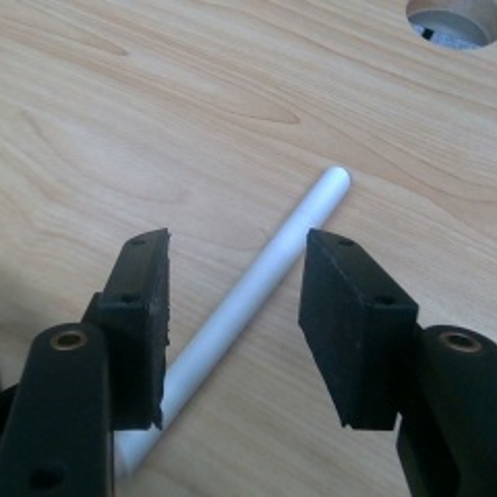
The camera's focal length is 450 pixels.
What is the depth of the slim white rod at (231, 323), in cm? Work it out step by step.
Actual size ≈ 1.2 cm
Edge pixels: (215, 311), (242, 331)
Apparent size = sqrt((242 - 215)^2 + (331 - 311)^2) = 34 px
Distance from the camera = focal length * actual size / apparent size = 450 * 1.2 / 34 = 15.9 cm
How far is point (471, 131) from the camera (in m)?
0.206
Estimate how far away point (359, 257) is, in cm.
9.0
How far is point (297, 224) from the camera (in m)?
0.180
